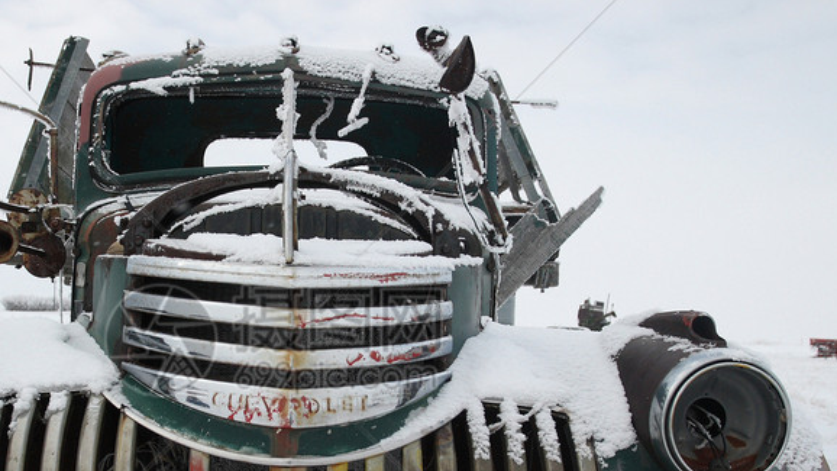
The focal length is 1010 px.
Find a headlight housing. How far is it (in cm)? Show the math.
Pixel: (718, 419)
Endpoints: (650, 423), (788, 418)
Size in pixels = sqrt((788 - 650)^2 + (423 - 418)^2) = 138 px
True size ≈ 22.6 cm
Depth = focal length * true size / size in pixels = 1010 * 22.6 / 138 = 165.4 cm
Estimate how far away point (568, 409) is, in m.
1.781
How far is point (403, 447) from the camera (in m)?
1.661
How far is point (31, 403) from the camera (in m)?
1.732
